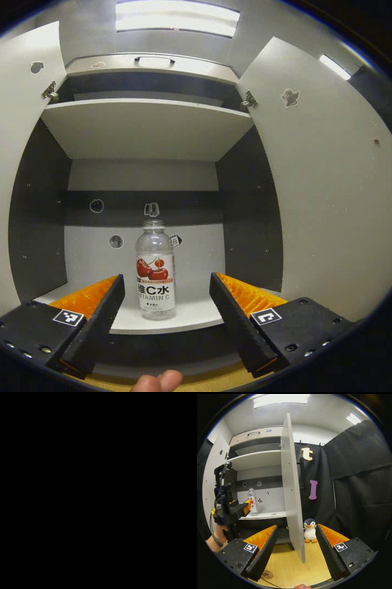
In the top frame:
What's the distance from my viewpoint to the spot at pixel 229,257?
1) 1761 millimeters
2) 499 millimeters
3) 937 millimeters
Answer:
2) 499 millimeters
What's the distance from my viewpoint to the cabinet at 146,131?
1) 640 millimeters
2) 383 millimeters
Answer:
2) 383 millimeters
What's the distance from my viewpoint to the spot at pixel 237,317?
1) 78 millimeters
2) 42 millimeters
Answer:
1) 78 millimeters
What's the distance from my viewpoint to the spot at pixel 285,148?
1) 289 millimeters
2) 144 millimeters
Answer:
1) 289 millimeters
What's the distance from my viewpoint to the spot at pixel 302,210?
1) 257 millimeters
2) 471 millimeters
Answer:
1) 257 millimeters
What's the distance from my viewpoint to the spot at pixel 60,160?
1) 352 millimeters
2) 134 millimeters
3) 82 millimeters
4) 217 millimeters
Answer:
1) 352 millimeters
